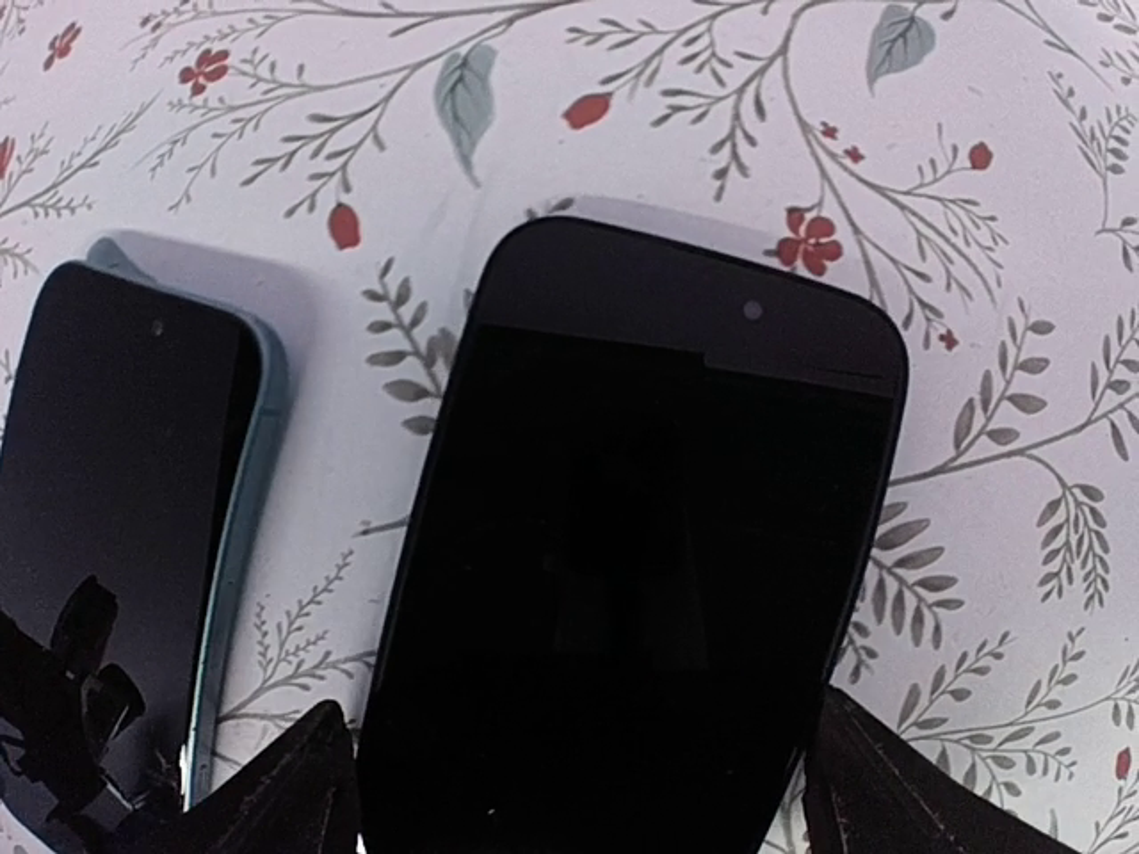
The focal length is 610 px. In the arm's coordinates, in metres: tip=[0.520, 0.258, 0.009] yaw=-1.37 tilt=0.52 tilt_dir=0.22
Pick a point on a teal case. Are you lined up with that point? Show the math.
Teal case: at (104, 257)
Going straight down, the gripper lands at: (580, 733)
Error right in the image ≈ -0.105 m
Error up in the image ≈ 0.093 m
Image right, in the arm's axes = (cos(yaw), sin(yaw)) = (cos(-1.37), sin(-1.37)) = (0.199, -0.980)
Image up, in the arm's axes = (-sin(yaw), cos(yaw)) = (0.980, 0.199)
Move = error right * image right + error up * image up = -0.105 * (0.199, -0.980) + 0.093 * (0.980, 0.199) = (0.070, 0.121) m
Target = tip + move = (0.520, 0.258) + (0.070, 0.121) = (0.590, 0.379) m
Length of the move = sqrt(0.070^2 + 0.121^2) = 0.140 m
Lined up (within 0.02 m)? 0.140 >= 0.02, so no
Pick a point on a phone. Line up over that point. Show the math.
Phone: at (654, 481)
Going straight down, the gripper lands at: (580, 733)
Error right in the image ≈ 0.012 m
Error up in the image ≈ 0.043 m
Image right, in the arm's axes = (cos(yaw), sin(yaw)) = (cos(-1.37), sin(-1.37)) = (0.199, -0.980)
Image up, in the arm's axes = (-sin(yaw), cos(yaw)) = (0.980, 0.199)
Move = error right * image right + error up * image up = 0.012 * (0.199, -0.980) + 0.043 * (0.980, 0.199) = (0.045, -0.003) m
Target = tip + move = (0.520, 0.258) + (0.045, -0.003) = (0.565, 0.255) m
Length of the move = sqrt(0.045^2 + (-0.003)^2) = 0.045 m
Lined up before moving (within 0.02 m)? 0.045 >= 0.02, so no
